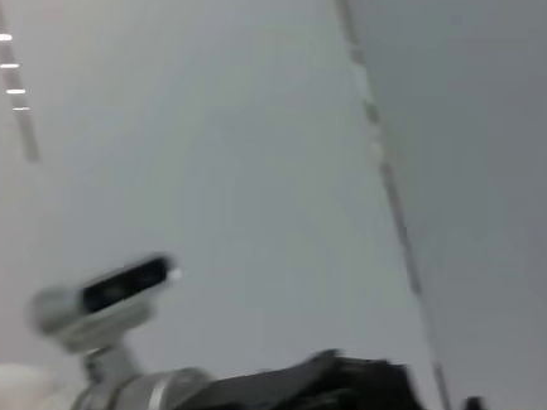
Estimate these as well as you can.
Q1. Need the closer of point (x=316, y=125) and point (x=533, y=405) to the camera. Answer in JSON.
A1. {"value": "point (x=533, y=405)"}

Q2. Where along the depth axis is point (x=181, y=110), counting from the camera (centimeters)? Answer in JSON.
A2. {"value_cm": 86.9}

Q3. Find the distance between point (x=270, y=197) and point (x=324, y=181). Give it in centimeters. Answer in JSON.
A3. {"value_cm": 6.9}

